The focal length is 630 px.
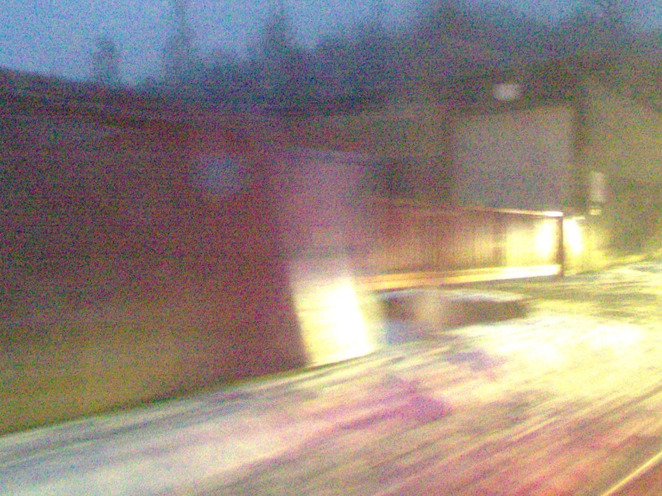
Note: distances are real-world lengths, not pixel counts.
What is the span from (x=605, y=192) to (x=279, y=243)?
52.9 feet

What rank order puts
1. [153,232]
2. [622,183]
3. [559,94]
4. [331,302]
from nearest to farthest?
[153,232]
[331,302]
[559,94]
[622,183]

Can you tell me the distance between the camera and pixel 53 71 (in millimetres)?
3533

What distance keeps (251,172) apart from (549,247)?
12806 millimetres

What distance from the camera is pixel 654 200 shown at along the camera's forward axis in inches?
880

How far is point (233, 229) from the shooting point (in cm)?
459

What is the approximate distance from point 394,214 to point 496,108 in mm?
9858

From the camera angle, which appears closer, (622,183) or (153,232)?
(153,232)

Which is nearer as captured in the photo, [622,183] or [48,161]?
[48,161]

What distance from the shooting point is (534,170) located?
63.2 ft

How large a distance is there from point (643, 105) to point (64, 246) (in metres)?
21.6

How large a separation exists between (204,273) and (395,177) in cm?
1776

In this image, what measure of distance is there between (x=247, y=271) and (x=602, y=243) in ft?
52.5

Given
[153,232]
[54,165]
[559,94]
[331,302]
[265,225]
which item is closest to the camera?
[54,165]

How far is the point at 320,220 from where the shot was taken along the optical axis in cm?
525

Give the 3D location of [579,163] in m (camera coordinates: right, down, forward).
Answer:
(6.68, -2.27, 18.25)

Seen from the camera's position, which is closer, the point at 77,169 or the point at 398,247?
the point at 77,169

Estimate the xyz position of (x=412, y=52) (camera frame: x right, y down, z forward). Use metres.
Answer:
(0.64, -1.50, 5.10)

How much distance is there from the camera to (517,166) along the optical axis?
19.6 m

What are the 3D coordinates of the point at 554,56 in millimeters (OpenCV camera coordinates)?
(6093, -5122, 18149)

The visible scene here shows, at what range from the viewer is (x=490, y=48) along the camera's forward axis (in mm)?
4616

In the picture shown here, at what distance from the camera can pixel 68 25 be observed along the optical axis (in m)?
3.46

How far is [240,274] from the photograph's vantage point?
15.1 ft
